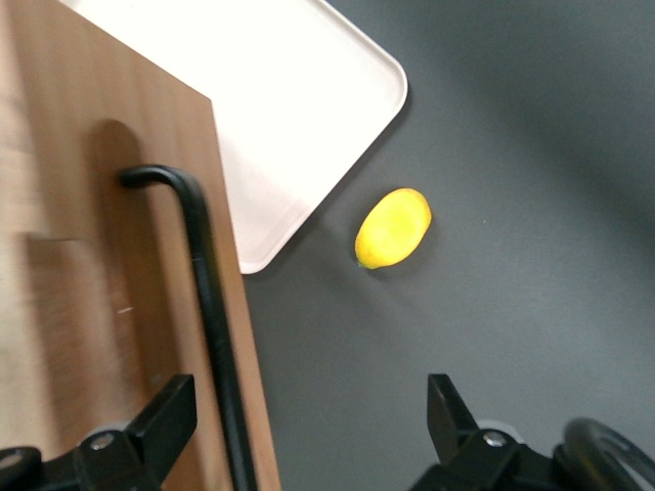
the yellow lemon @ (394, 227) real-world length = 83mm
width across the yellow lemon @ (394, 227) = 52mm
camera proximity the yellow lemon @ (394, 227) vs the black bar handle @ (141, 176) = the black bar handle
